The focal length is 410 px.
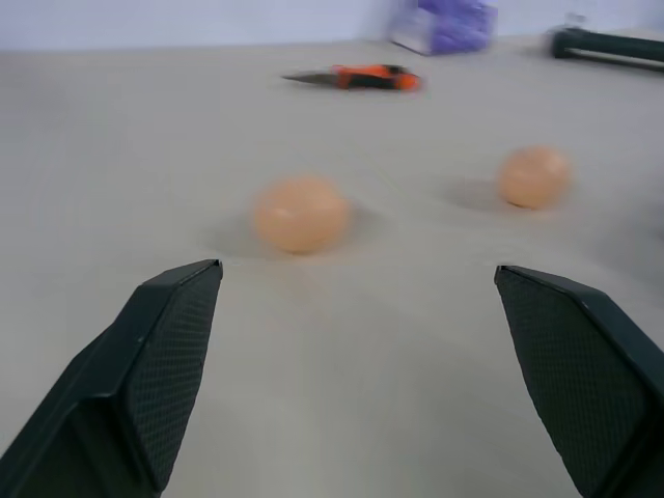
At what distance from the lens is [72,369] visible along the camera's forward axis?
2.38 inches

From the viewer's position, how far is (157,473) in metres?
0.07

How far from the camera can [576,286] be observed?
0.08 metres

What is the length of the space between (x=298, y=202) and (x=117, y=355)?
14.4cm

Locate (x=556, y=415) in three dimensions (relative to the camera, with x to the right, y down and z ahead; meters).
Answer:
(0.042, 0.031, 0.075)

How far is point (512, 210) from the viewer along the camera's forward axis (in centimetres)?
27.6

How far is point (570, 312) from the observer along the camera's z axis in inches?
2.88

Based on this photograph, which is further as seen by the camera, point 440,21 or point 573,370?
point 440,21

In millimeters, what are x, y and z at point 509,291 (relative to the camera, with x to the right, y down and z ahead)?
(43, 10, 98)

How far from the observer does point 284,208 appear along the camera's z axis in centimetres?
19.9

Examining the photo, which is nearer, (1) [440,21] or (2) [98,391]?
(2) [98,391]

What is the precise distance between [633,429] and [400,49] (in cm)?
70.7

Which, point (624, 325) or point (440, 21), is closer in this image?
point (624, 325)

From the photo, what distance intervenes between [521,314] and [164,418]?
0.08 meters

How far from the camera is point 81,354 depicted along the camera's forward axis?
62 millimetres

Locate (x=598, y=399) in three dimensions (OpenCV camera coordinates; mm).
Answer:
(43, 24, 65)

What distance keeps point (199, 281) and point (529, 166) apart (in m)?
0.23

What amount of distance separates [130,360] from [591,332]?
73 millimetres

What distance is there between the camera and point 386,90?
0.48 m

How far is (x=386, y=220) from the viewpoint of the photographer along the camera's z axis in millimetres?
255

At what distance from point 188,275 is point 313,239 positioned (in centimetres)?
12.5
